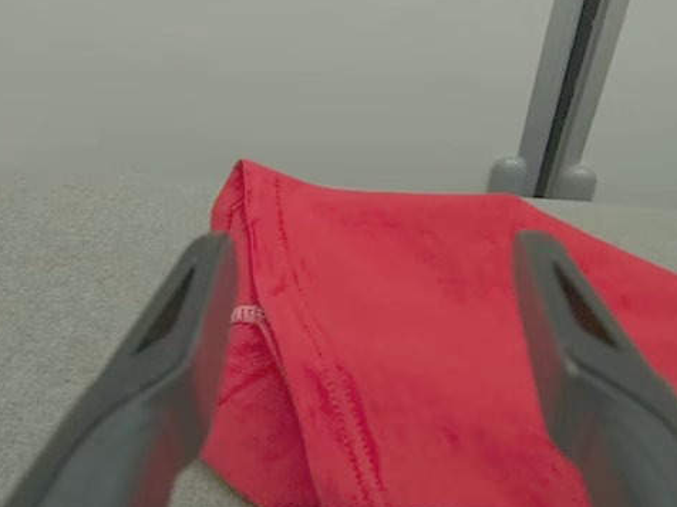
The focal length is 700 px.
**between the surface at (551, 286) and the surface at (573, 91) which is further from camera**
surface at (573, 91)

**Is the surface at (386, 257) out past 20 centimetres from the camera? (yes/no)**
yes

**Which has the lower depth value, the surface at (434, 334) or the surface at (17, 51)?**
surface at (434, 334)

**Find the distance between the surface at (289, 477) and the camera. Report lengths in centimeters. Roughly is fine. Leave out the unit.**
23

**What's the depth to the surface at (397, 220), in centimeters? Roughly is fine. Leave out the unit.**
30

